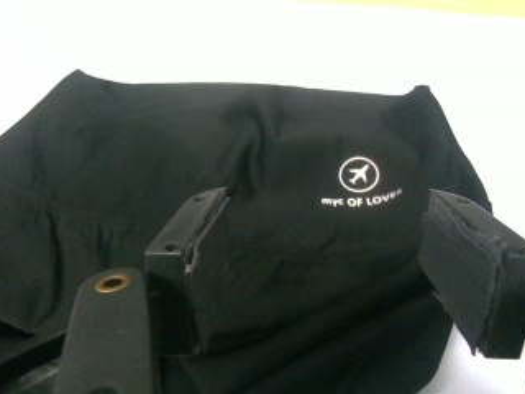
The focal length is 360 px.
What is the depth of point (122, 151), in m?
0.24
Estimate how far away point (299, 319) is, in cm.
17.3
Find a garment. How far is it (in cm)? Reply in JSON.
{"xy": [327, 160], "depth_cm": 22.1}
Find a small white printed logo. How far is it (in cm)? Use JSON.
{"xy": [358, 171], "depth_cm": 21.4}
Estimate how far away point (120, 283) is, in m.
0.07
